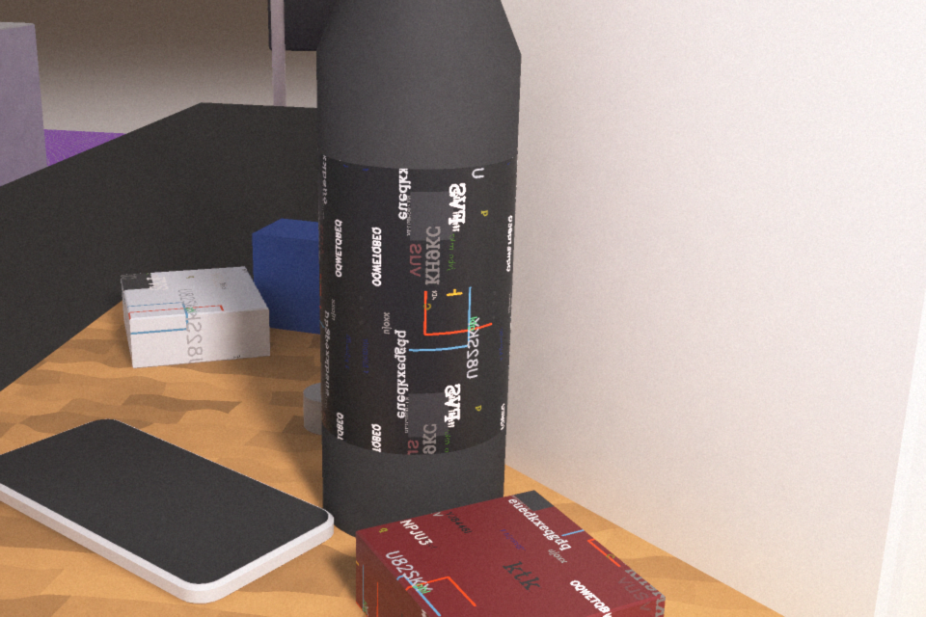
Looking through the camera, the box at x=194, y=316 is about 627 millimetres away.
The range from the camera to the phone at x=160, y=509 is 463 millimetres.
The depth of the surface at x=145, y=438 is 525 millimetres.
Of the surface at x=318, y=502 and the surface at x=452, y=286, the one sitting further away is the surface at x=318, y=502.
The estimated depth of the surface at x=534, y=261 from the camera is 487 millimetres.
The distance from the camera to the surface at x=646, y=313 comes out to 442 millimetres.
As far as I can tell, the surface at x=578, y=106 is 451 millimetres from the camera.
